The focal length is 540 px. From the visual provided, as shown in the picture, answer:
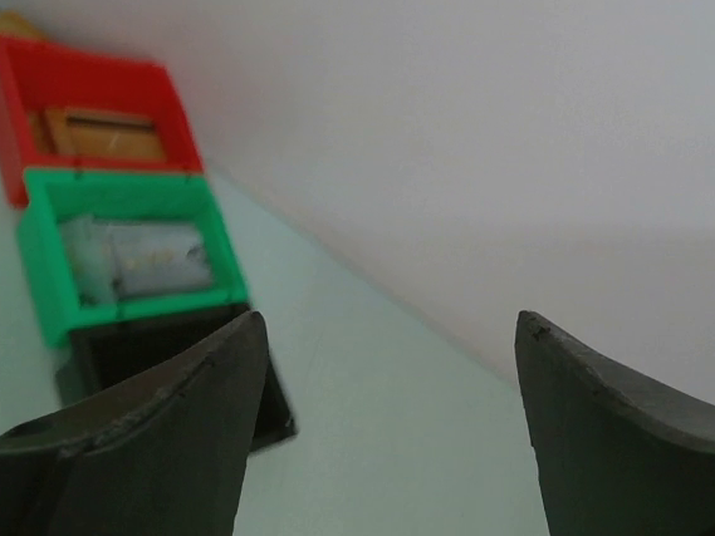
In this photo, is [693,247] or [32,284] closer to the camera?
[32,284]

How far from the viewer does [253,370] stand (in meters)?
0.135

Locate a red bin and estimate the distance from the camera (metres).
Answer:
[88,74], 0.484 metres

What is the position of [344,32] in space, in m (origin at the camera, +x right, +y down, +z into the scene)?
(-0.010, -0.204, 0.464)

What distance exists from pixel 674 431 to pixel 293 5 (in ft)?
1.543

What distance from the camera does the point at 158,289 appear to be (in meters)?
0.473

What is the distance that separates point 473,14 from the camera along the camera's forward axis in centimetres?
43.0

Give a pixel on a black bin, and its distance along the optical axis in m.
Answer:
[150, 335], 0.405 m

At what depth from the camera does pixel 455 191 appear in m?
0.567

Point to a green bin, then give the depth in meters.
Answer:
[112,188], 0.440 meters

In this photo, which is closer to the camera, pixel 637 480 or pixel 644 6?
pixel 637 480

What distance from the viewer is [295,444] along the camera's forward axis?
1.707 ft

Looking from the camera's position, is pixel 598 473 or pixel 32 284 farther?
pixel 32 284

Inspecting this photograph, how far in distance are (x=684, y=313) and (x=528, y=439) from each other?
0.918ft

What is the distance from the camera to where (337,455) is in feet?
1.791

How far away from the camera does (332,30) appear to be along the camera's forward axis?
46.7cm

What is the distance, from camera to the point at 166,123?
55.1 cm

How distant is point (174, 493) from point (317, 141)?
495 millimetres

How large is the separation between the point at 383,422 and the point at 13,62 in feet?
1.570

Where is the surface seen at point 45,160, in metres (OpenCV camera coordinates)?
(-0.224, -0.078, 0.403)
